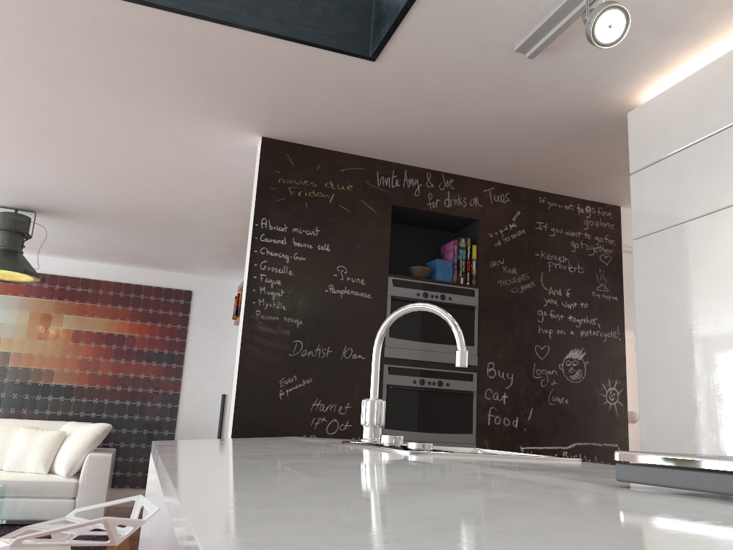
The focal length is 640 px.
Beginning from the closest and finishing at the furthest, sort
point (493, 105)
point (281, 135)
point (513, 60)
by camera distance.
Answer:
1. point (513, 60)
2. point (493, 105)
3. point (281, 135)

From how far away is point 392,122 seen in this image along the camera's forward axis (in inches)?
132

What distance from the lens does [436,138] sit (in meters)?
3.51

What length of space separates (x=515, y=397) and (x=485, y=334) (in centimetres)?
41

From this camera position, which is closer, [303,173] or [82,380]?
[303,173]

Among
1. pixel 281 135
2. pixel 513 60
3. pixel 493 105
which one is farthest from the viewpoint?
pixel 281 135

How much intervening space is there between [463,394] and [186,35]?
2.37 m

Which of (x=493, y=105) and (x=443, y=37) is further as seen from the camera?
(x=493, y=105)

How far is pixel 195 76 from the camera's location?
3012mm

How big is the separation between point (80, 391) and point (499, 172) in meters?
5.02

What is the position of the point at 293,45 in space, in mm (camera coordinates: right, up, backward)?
(-308, 974, -2716)

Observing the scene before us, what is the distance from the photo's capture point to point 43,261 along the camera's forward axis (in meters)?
6.80

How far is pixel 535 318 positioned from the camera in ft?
13.0

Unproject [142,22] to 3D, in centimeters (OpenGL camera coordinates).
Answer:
(-92, 103, -262)

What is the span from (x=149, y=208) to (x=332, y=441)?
3540mm

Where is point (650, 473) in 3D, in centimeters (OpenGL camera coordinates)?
(32, -23, -73)

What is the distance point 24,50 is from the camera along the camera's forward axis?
9.43ft

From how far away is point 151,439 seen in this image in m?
6.79

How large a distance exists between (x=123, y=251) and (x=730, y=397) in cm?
558

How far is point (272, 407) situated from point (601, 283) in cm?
228

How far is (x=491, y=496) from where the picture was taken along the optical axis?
2.22 ft

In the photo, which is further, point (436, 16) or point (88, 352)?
point (88, 352)

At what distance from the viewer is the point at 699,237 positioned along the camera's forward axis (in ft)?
8.18
